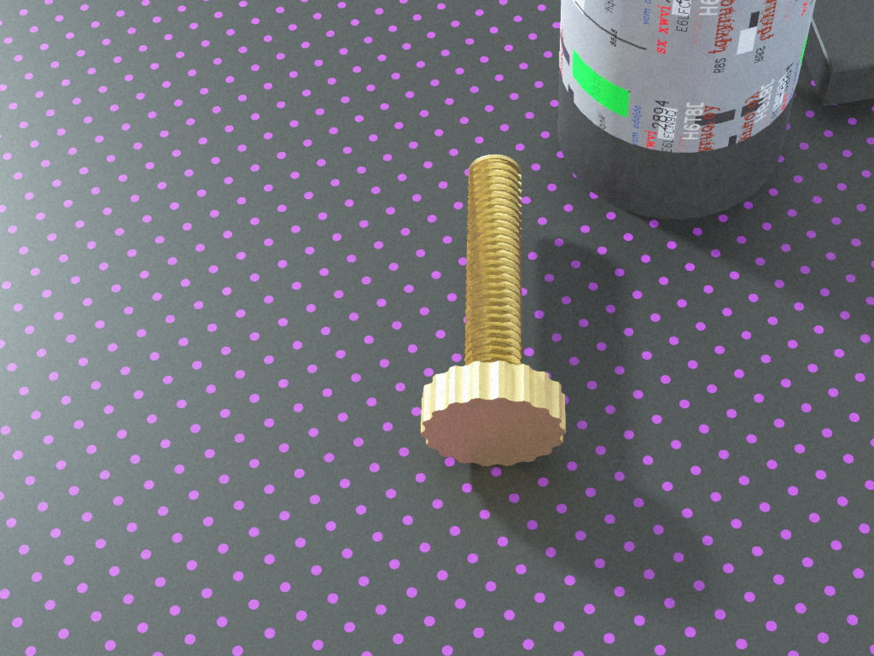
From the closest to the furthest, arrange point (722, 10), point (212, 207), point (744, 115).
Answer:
point (722, 10)
point (744, 115)
point (212, 207)

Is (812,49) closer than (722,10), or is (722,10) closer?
(722,10)

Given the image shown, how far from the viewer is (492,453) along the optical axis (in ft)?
1.717

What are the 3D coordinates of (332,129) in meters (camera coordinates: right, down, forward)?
(-0.042, -0.079, 0.615)

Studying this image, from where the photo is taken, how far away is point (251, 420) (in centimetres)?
54.5

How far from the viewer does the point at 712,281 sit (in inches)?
22.34

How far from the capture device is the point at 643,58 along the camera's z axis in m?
0.514

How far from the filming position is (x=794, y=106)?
0.610 m

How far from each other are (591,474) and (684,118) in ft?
0.417

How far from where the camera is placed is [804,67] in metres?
0.620

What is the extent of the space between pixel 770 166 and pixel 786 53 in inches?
2.67

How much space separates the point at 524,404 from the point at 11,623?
0.603ft

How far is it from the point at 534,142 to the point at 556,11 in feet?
0.230

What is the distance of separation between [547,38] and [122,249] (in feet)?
0.636

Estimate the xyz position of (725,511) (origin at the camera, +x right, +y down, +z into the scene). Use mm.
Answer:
(97, 61, 518)

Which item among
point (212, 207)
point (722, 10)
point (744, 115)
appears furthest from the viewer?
point (212, 207)

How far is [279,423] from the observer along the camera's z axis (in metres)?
0.544

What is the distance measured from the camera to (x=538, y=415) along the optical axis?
1.640 feet

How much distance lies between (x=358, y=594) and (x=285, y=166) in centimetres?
18.2

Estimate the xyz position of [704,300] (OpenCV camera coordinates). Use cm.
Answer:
(9.8, -1.0, 56.3)

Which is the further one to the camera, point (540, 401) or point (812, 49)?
point (812, 49)

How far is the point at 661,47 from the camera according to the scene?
506 millimetres

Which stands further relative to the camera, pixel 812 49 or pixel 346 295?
pixel 812 49
